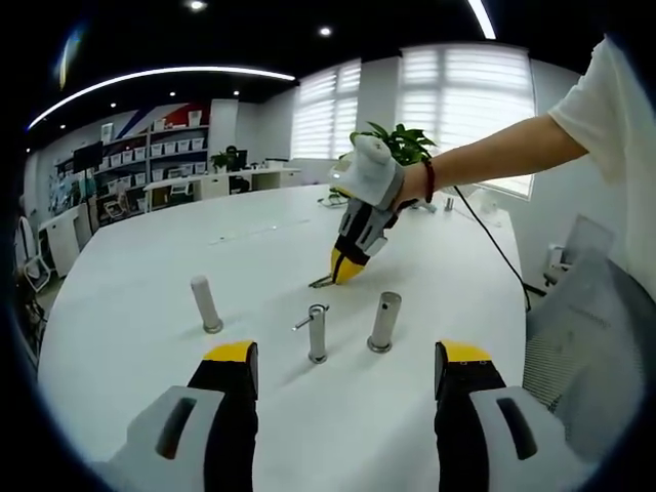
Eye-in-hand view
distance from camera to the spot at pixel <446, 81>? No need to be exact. The camera is 1.75 m from the spot at pixel <446, 81>.
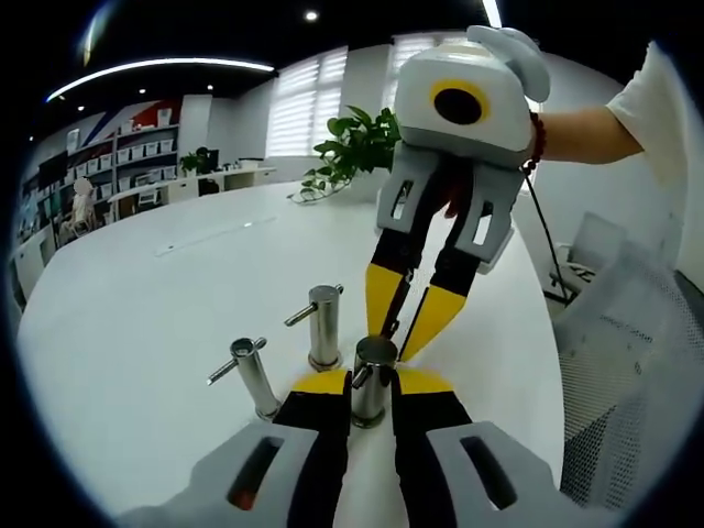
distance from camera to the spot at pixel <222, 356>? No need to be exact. The camera is 0.15 m from the spot at pixel <222, 356>.
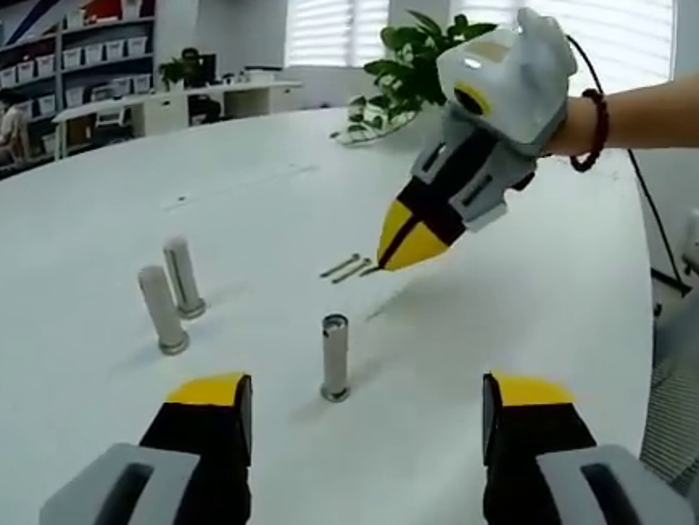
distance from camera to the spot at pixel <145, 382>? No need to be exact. The camera is 0.19 m from the spot at pixel <145, 382>.
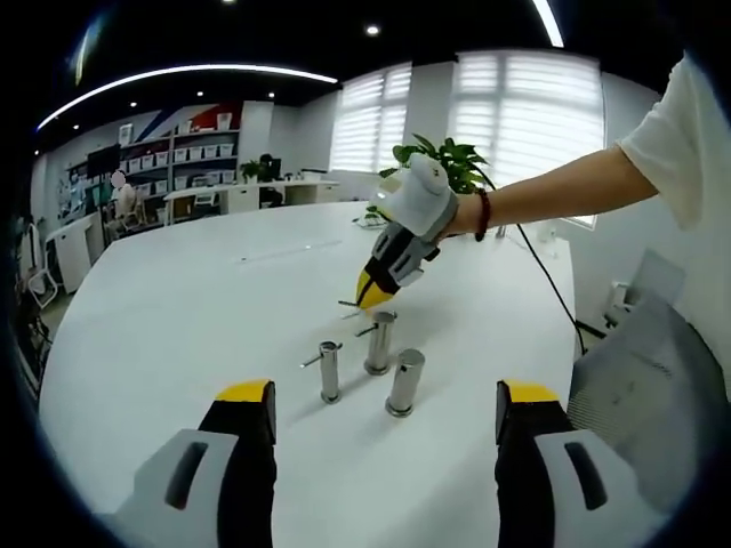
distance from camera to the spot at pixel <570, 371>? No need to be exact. The camera is 0.24 m from the spot at pixel <570, 371>.
